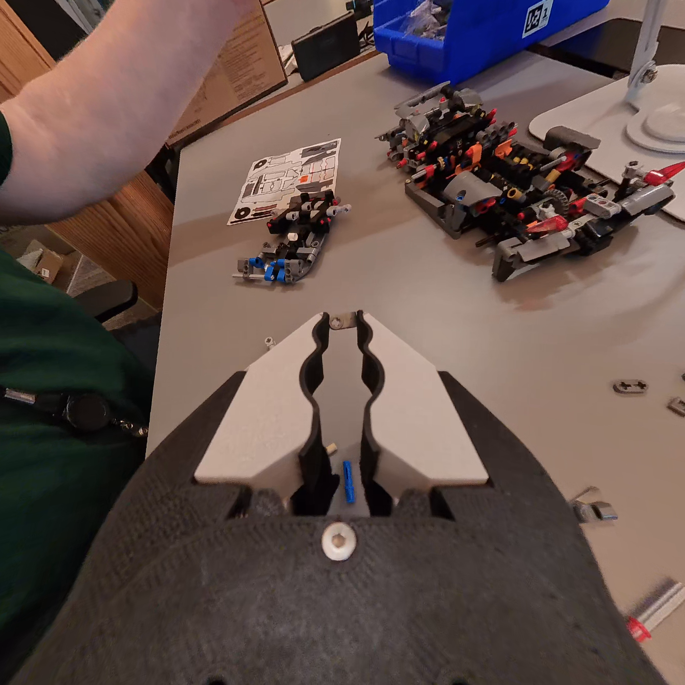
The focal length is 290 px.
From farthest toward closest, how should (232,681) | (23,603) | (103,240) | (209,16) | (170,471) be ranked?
1. (103,240)
2. (209,16)
3. (23,603)
4. (170,471)
5. (232,681)

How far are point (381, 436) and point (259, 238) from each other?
0.34 metres

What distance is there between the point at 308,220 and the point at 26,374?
0.28 metres

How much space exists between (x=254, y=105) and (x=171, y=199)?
48.3 centimetres

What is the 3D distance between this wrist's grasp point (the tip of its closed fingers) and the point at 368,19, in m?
0.95

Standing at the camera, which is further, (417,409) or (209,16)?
(209,16)

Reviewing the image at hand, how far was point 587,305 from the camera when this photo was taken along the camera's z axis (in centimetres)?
20.5

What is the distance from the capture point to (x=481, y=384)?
197 mm

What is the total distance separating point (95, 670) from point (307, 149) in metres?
0.53

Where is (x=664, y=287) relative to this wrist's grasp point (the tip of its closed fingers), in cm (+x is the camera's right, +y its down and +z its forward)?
(22.0, -2.3, 4.5)

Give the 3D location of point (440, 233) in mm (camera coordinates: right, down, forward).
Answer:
(96, -106, 280)

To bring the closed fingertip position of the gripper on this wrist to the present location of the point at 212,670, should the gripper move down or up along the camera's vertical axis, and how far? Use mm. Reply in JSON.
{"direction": "down", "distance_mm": 57}

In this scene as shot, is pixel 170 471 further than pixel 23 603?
No

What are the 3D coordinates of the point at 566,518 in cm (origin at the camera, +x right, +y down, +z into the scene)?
(4.4, 3.5, 5.6)

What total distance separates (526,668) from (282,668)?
0.03 m

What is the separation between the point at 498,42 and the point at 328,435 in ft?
1.86

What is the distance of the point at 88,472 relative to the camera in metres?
0.22

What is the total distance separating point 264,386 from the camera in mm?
87

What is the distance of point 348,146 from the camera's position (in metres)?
0.41

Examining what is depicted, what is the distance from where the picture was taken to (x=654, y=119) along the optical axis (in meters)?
0.26

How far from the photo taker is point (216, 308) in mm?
310

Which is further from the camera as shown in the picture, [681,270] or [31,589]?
[681,270]

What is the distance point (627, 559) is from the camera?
137mm

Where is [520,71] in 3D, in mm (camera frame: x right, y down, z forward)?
(244, -372, 394)

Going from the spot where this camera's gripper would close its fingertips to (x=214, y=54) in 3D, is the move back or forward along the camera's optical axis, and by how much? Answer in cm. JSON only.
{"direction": "forward", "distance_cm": 14.0}

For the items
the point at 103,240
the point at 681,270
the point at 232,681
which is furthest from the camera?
the point at 103,240

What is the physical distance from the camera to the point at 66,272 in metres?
2.06
